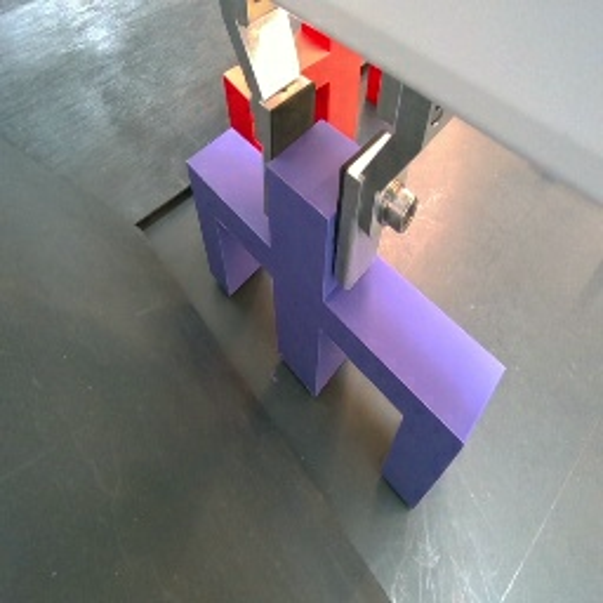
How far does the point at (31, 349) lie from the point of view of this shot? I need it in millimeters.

126

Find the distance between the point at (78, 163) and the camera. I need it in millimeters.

241

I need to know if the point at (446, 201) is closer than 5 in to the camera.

no

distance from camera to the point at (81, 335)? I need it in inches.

5.8

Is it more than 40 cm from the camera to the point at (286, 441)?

no

